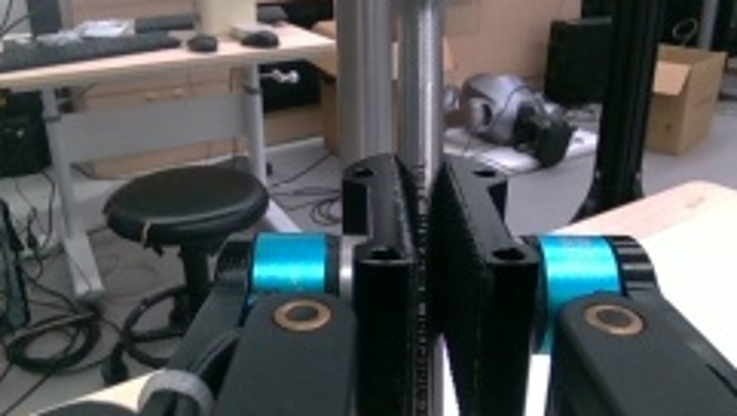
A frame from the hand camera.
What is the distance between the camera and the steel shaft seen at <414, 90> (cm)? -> It's 10.4 centimetres away.
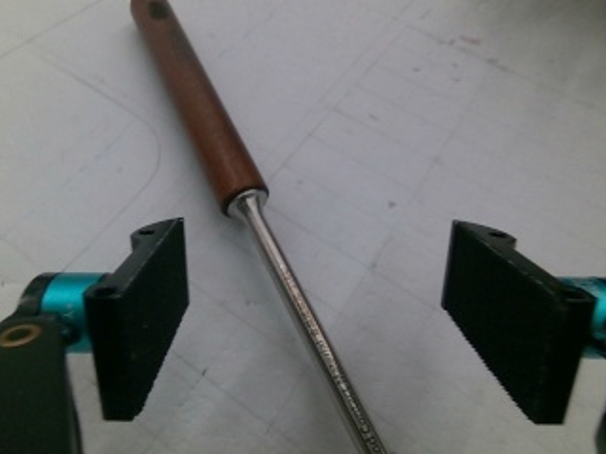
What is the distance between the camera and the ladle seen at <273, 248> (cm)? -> It's 12.7 centimetres away.
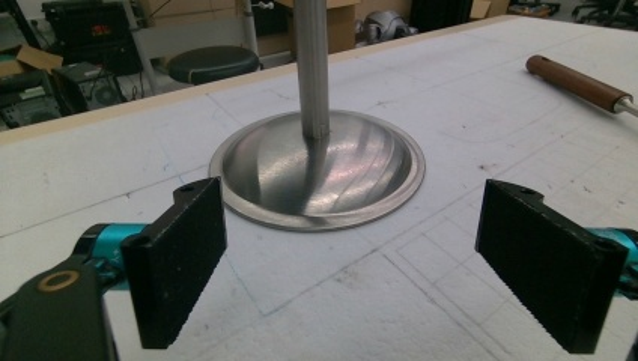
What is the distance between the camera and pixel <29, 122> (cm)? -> It's 114.3 centimetres away.
